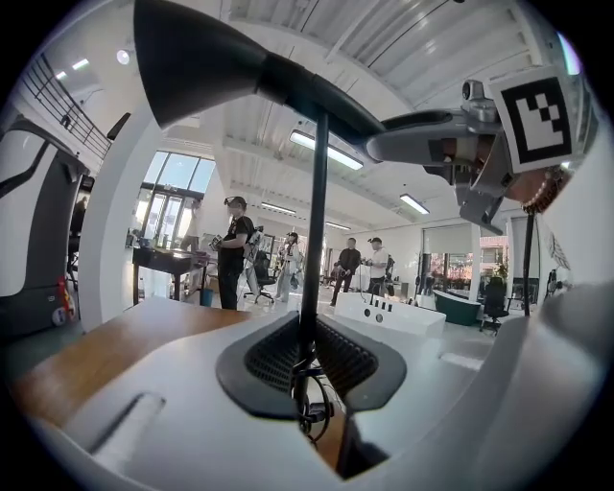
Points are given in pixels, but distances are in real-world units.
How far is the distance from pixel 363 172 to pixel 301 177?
56.38 inches

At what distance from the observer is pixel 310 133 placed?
6.358 ft

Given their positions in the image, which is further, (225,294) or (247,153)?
(247,153)

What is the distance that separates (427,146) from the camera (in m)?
0.081

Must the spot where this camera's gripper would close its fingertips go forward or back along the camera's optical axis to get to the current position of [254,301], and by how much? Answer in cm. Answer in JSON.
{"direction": "forward", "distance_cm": 284.9}

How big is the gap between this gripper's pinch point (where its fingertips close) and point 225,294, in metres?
1.733

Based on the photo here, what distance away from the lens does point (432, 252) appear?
12.154 feet

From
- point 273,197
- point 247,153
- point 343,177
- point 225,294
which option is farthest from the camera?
point 273,197

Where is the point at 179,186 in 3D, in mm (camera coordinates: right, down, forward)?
(-5506, -2489, 4811)

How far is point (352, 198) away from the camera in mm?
3921

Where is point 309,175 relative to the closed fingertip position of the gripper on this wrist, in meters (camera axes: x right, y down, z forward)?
(0.031, -1.461, 2.672)

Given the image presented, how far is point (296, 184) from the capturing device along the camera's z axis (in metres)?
3.667

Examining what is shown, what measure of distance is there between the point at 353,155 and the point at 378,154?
272.5cm

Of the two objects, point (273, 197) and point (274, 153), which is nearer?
point (274, 153)

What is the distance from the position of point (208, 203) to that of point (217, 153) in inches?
152.29

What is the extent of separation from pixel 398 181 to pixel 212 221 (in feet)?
21.356

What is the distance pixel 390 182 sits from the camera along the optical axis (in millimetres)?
2803

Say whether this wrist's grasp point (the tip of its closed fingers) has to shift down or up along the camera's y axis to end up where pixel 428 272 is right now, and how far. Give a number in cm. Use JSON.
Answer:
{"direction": "down", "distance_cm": 84.2}

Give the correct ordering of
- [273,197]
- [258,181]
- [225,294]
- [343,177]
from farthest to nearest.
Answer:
[273,197] > [258,181] > [343,177] > [225,294]

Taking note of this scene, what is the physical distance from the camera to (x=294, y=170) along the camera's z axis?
2.766 meters

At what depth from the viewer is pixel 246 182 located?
3866mm

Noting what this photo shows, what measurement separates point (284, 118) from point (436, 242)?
5.101m

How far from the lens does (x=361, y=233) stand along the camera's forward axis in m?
5.231

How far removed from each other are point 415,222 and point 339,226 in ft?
8.569

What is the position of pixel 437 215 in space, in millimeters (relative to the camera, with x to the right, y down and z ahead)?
(4049, -894, 3558)

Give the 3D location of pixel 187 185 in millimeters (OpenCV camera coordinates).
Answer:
(-5207, -2547, 4982)
